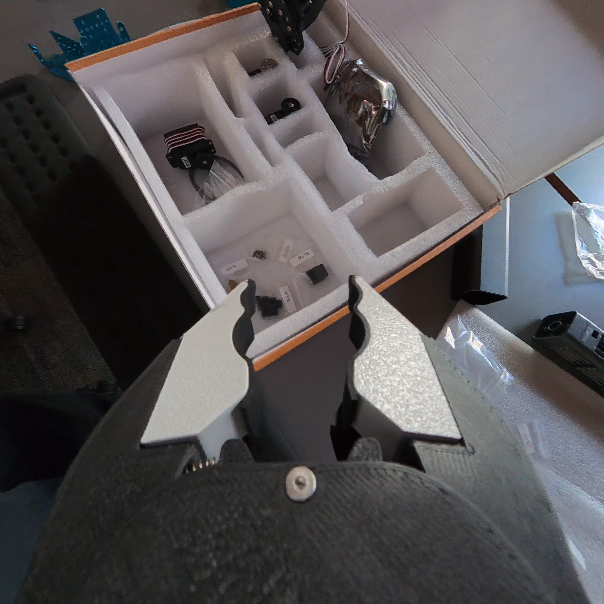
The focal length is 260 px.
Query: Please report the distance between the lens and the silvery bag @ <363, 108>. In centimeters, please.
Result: approx. 27.3 cm
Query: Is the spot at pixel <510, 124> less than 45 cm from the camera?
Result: yes
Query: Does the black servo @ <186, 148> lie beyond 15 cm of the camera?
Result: yes
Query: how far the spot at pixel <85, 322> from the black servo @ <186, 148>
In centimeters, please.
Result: approx. 21.6 cm
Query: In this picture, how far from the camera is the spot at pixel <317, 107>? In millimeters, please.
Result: approx. 275 mm
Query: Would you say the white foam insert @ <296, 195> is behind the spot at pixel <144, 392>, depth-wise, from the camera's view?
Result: yes
